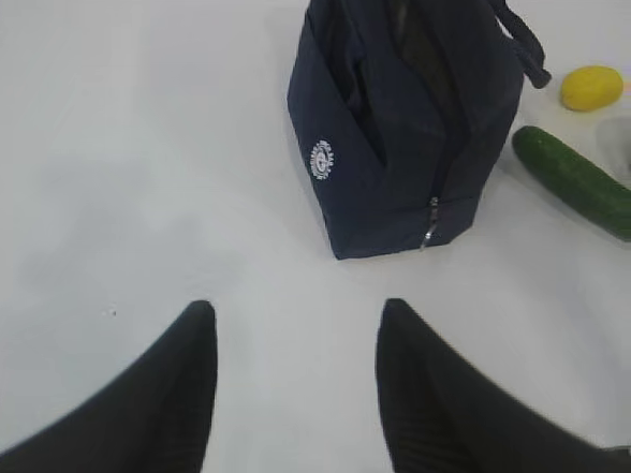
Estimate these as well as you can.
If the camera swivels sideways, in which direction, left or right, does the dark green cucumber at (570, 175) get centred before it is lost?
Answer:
Right
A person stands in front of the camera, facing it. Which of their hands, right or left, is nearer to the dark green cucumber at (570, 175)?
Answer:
Left
